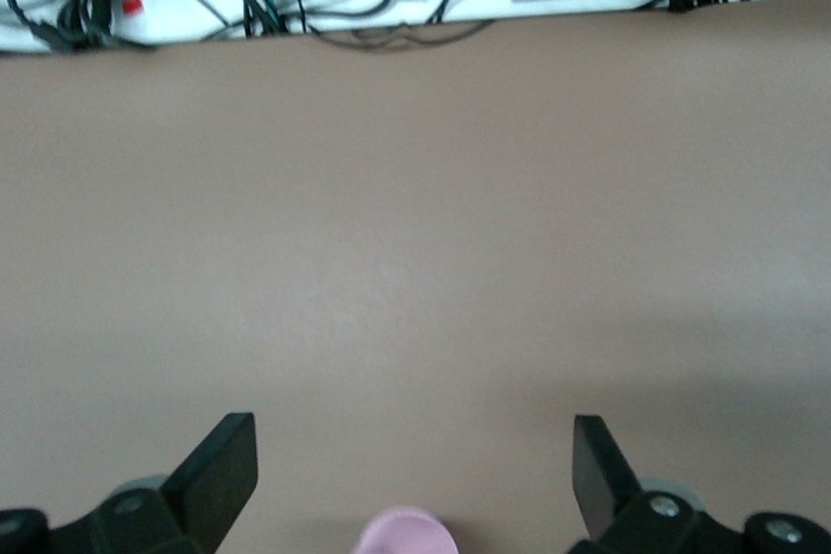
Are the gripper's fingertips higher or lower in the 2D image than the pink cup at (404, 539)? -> The gripper's fingertips are higher in the 2D image.
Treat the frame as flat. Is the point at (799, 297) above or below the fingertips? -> In the frame, the point at (799, 297) is above the fingertips.
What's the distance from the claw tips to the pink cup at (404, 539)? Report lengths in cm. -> The fingertips are 25.9 centimetres from the pink cup at (404, 539).
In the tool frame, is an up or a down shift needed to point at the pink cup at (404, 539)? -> In the gripper's frame, pointing straight at the pink cup at (404, 539) requires the gripper to move down.
